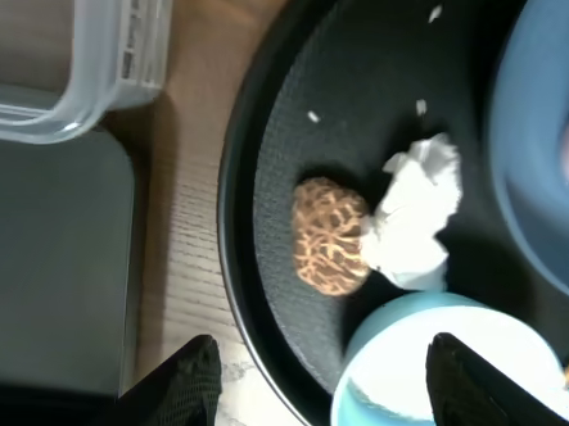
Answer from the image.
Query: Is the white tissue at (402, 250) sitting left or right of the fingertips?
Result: Right, as far as I can tell.
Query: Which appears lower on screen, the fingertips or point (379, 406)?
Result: In the image, point (379, 406) appears lower than the fingertips.
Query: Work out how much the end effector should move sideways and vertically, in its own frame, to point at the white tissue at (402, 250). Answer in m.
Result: It's 0.038 m right and 0.033 m down.
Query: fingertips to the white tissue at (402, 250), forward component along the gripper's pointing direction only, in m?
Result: Roughly 0.099 m.
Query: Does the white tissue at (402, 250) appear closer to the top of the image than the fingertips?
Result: Yes.
